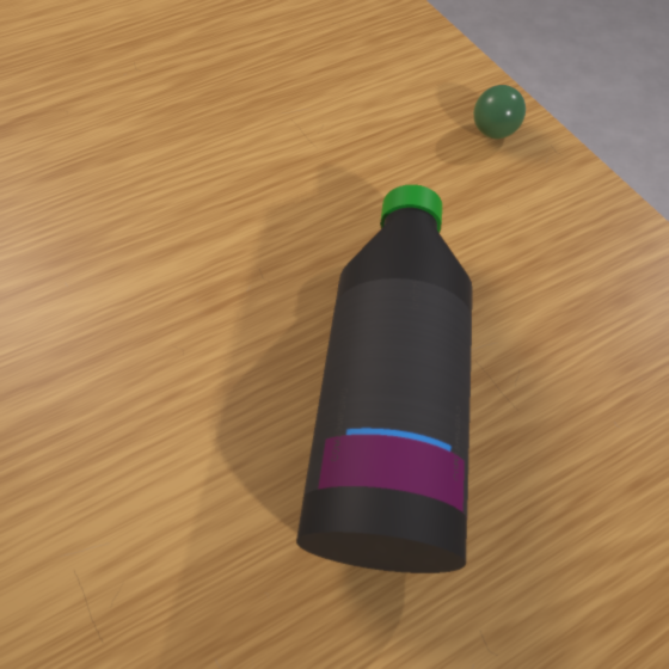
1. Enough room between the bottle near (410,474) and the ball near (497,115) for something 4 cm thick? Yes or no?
Yes
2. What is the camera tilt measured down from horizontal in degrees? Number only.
59
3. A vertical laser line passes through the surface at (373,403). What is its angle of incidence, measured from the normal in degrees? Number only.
16
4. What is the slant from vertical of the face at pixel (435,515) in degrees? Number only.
58
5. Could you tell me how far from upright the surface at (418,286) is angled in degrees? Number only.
83
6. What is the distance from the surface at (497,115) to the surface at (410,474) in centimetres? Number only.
24
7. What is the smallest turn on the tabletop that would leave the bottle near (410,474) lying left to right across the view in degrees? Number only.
82
